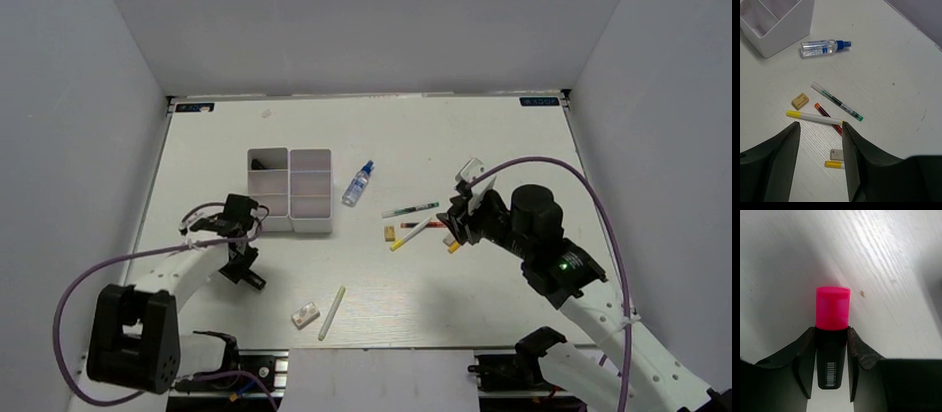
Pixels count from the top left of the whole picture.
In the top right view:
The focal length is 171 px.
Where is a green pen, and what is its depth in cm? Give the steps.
Location: (836, 102)
Endpoints: (811, 84), (862, 119)
Apparent span = √((862 - 811)² + (119 - 84)²) = 62 px
Actual span ≈ 14.3 cm
Depth = focal length × actual span / apparent span = 171 × 14.3 / 62 = 39.4 cm
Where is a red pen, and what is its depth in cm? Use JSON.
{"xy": [822, 111], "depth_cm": 37.8}
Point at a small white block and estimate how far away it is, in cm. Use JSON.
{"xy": [836, 153], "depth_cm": 34.8}
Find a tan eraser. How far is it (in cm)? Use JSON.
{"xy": [800, 100], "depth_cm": 37.1}
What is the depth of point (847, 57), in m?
0.446
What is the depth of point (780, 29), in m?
0.353
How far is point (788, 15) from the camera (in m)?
0.334
